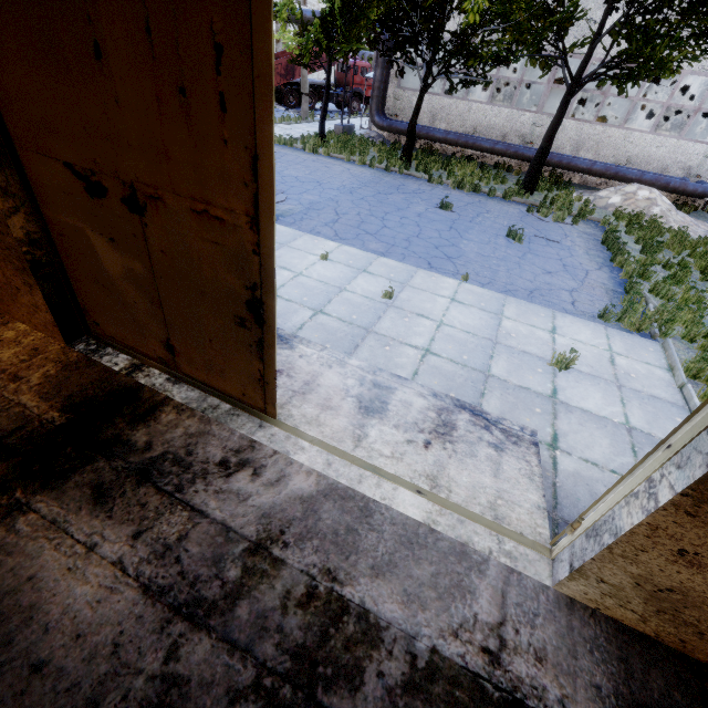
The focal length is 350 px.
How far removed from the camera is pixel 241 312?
10.1 feet

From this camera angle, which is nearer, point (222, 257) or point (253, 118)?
point (253, 118)

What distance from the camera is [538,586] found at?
112 inches

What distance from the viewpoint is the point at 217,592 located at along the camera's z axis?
8.29 ft

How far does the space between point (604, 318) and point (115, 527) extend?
28.4ft

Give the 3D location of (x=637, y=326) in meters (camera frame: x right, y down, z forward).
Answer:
(5.69, -0.54, 7.10)

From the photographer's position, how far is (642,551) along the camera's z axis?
226cm

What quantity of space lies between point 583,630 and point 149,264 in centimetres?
464

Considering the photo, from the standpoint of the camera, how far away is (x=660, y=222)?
13242 mm

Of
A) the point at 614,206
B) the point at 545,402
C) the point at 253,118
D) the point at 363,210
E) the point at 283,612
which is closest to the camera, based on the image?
the point at 253,118

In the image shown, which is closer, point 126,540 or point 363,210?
point 126,540

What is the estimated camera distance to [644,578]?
2.38 m

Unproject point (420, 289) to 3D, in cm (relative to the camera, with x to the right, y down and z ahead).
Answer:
(140, -135, 741)

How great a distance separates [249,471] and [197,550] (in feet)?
2.42

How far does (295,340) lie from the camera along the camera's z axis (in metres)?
5.48

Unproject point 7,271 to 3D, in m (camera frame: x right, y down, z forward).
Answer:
(-3.76, -0.89, 3.84)

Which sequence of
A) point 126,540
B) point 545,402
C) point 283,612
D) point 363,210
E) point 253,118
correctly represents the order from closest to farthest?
point 253,118
point 283,612
point 126,540
point 545,402
point 363,210

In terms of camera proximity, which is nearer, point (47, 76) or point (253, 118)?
point (253, 118)

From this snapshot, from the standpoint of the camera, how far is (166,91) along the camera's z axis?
225 cm

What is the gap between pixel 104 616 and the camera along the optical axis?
2.34m

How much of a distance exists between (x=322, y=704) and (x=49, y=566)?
2098 millimetres

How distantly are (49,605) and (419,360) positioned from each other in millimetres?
4703

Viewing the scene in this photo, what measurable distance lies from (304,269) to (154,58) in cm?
526
